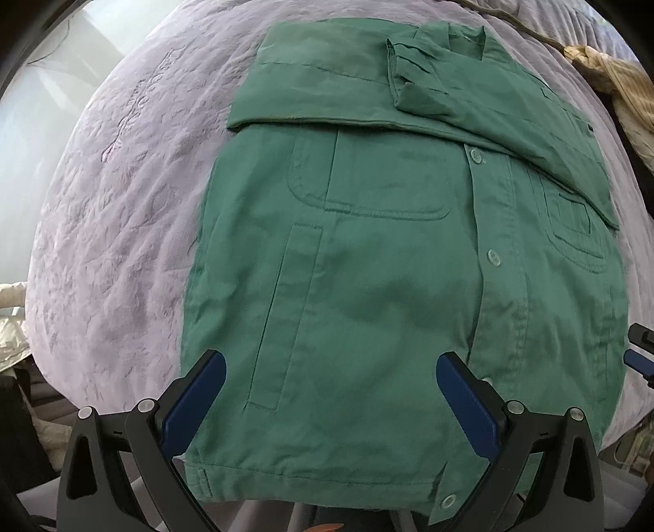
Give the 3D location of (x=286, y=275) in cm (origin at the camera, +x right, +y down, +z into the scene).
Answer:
(-2.6, -0.2, 15.7)

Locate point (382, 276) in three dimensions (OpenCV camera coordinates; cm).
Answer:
(3.5, -0.1, 15.5)

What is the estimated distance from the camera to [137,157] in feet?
0.671

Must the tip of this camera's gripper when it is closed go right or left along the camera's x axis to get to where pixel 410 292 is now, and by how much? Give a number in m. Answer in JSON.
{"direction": "right", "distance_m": 0.052}

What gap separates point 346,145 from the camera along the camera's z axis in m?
0.177

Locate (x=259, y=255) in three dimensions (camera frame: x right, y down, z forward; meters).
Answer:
(-0.044, -0.014, 0.158)

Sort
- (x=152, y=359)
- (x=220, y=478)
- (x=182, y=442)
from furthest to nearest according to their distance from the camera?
(x=152, y=359) > (x=220, y=478) > (x=182, y=442)

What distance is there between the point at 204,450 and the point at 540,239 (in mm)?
319

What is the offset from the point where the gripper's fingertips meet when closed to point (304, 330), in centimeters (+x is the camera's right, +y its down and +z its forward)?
(-1.4, -0.2, 2.2)

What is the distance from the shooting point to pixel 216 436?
13.6cm

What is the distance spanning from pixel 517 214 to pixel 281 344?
0.217 metres

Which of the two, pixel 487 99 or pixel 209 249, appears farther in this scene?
pixel 487 99

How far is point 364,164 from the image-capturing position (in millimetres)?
173

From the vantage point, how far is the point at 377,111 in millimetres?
182

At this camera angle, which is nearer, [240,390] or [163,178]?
[240,390]

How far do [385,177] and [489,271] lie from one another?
4.04 inches

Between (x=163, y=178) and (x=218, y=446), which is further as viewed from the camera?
(x=163, y=178)

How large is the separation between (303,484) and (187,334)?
131mm

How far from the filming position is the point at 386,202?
6.53 inches

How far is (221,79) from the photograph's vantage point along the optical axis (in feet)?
0.691

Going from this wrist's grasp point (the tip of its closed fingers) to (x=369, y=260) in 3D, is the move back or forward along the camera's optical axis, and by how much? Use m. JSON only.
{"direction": "forward", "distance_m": 0.027}

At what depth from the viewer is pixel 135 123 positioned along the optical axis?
0.214 metres

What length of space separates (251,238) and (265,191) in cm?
3.5

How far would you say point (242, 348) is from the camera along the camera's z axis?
15.1 cm

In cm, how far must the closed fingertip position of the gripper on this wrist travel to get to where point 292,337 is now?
3.0

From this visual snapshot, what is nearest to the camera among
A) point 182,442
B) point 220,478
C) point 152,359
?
point 182,442

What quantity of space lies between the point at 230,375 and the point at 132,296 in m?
0.127
